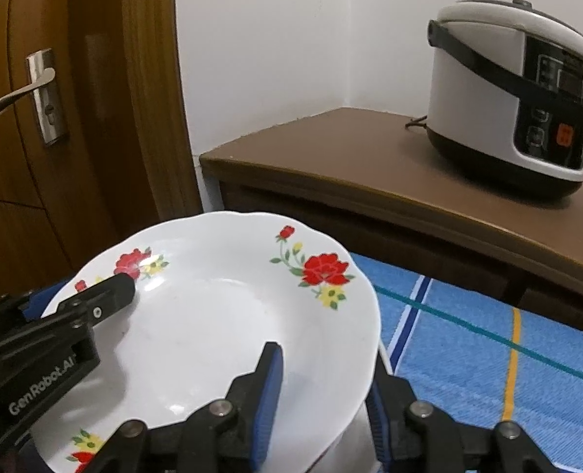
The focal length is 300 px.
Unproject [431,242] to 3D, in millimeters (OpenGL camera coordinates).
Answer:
(121, -3, -240)

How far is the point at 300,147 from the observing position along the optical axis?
35.3cm

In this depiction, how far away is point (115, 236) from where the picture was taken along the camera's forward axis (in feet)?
1.564

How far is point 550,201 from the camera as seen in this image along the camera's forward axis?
0.237 m

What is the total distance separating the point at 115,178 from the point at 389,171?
345 mm

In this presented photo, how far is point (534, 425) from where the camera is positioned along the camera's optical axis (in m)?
0.101

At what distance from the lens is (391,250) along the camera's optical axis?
0.265m

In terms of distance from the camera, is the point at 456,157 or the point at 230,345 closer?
the point at 230,345

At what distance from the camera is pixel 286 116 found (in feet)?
1.556

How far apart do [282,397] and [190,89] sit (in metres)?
0.332

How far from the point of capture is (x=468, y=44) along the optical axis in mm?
198

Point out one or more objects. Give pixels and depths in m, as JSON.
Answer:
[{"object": "white rice cooker", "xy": [513, 99], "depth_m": 0.187}, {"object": "blue checked cloth", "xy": [548, 382], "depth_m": 0.121}, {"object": "brown wooden cabinet", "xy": [376, 177], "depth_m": 0.269}]

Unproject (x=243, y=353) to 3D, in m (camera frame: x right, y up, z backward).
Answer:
(-0.024, -0.056, -0.136)

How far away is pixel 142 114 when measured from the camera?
268 millimetres

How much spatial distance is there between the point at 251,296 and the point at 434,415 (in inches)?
4.64

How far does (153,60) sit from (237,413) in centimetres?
32.2

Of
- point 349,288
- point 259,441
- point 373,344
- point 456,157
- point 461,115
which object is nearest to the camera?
point 259,441

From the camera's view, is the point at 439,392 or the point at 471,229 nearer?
the point at 439,392
